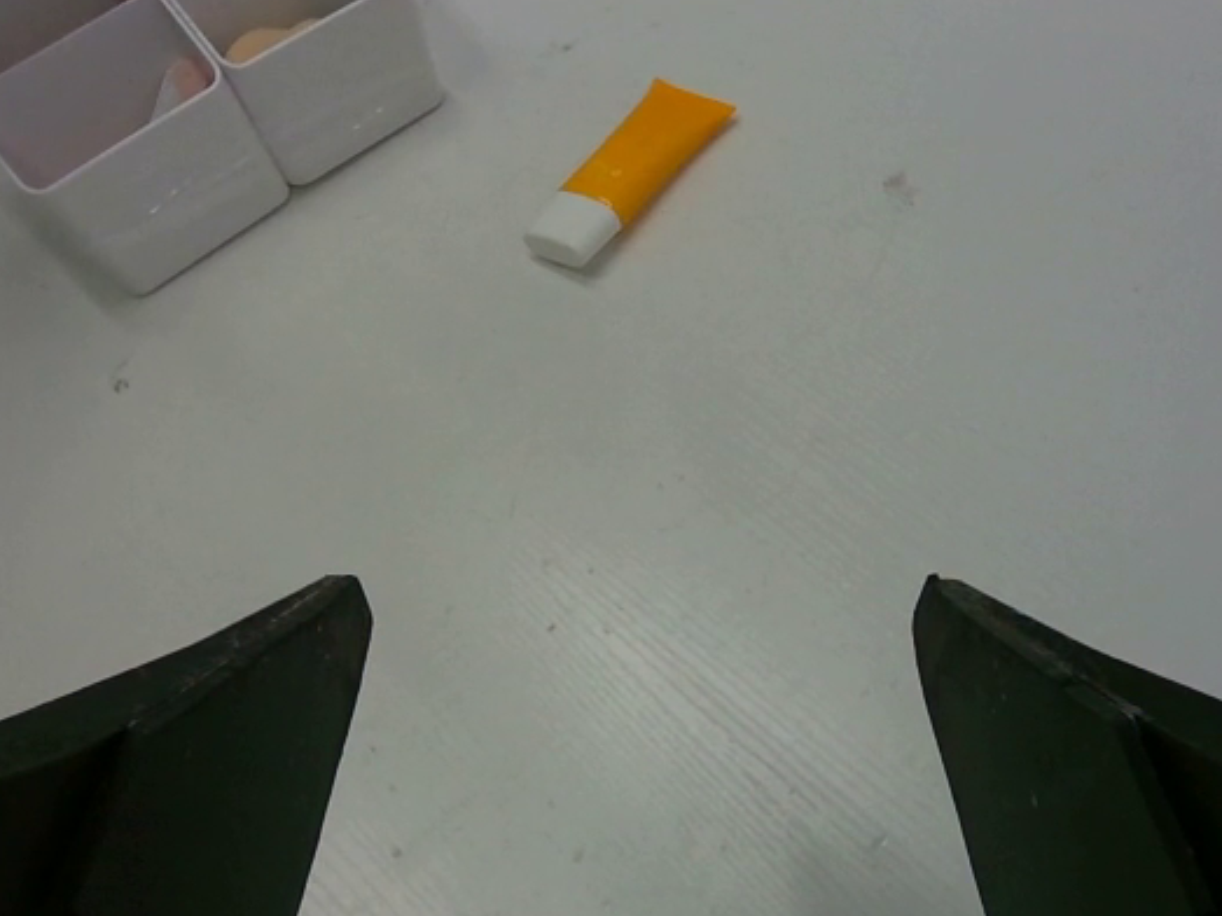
(1) In the real world, how wide is the orange tube near (648, 150)?
Solution: Somewhere near 4 cm.
(2) What's the camera's distance to the box near (153, 204)?
Solution: Around 40 cm.
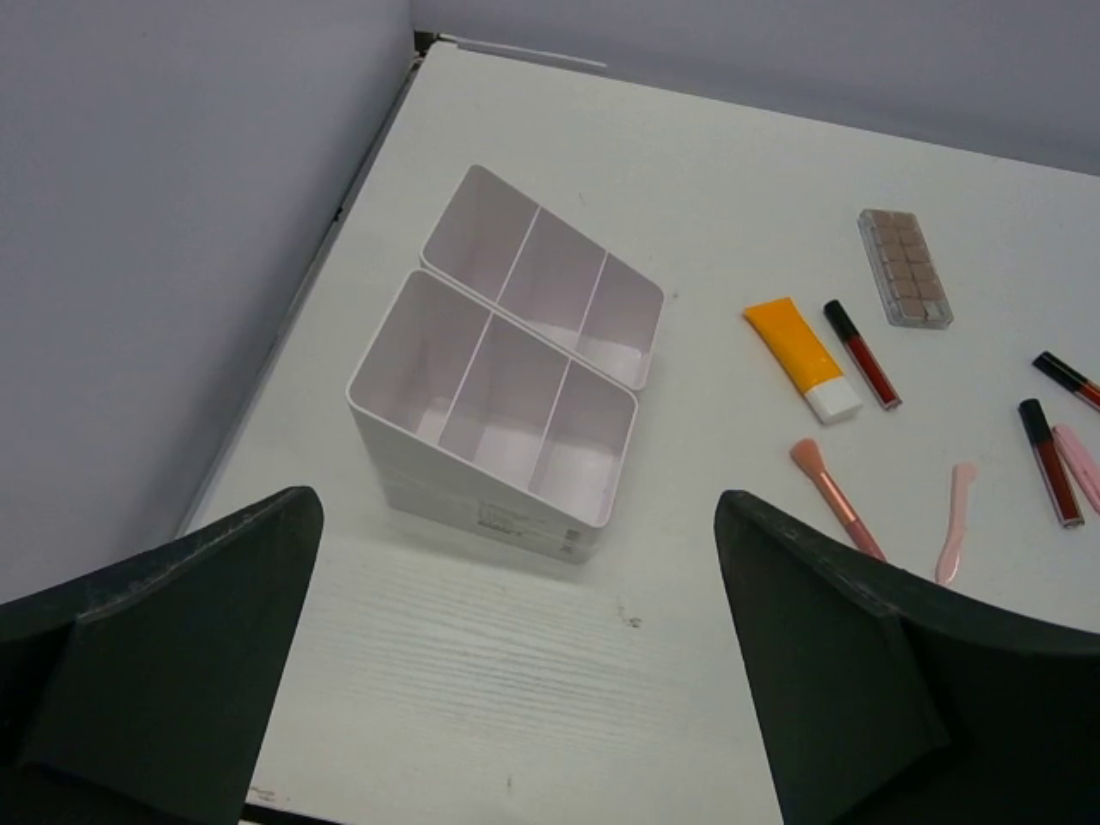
(3) What's the camera's distance to the pink spatula near (958, 521)?
Solution: Around 47 cm.
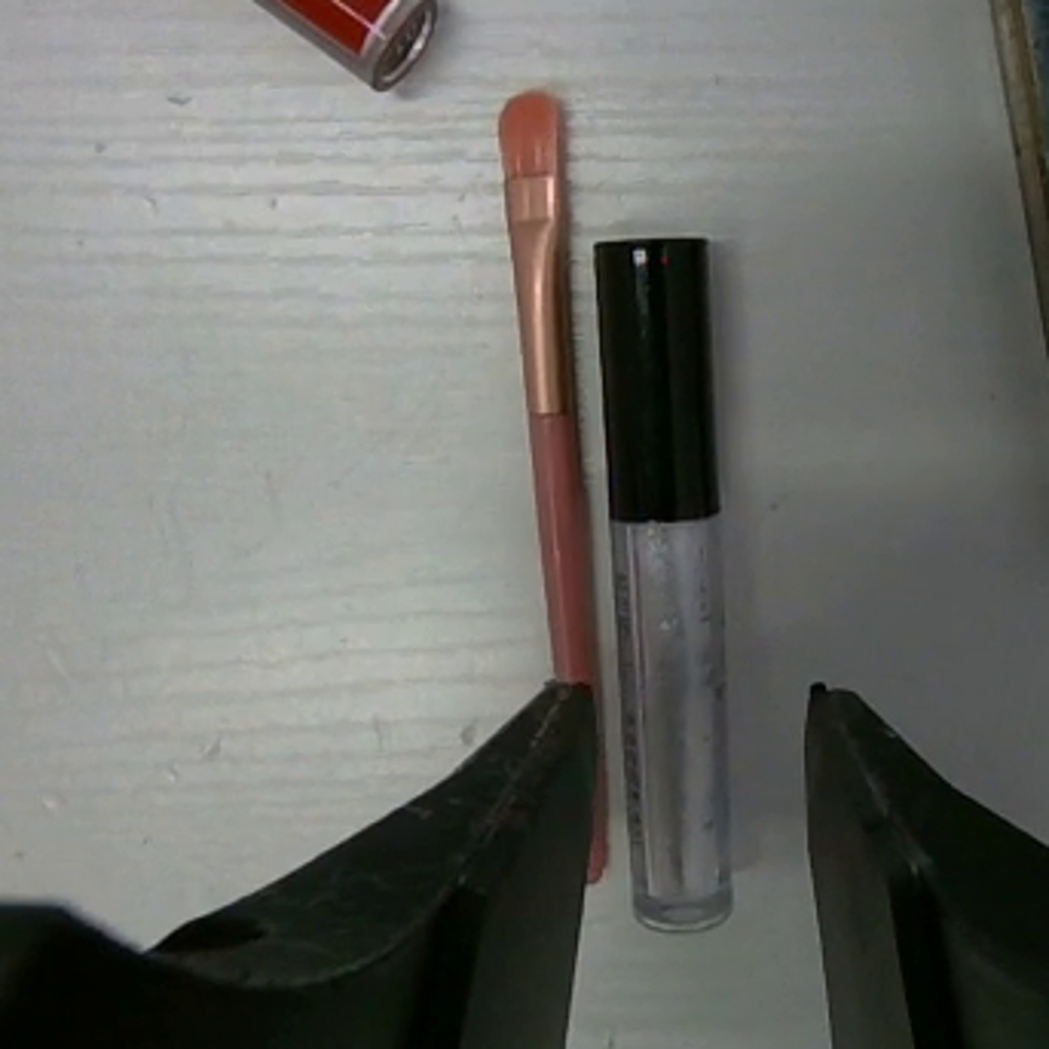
(4) What's the camera's distance to the thin pink brush near (545, 429)?
Solution: Around 15 cm.
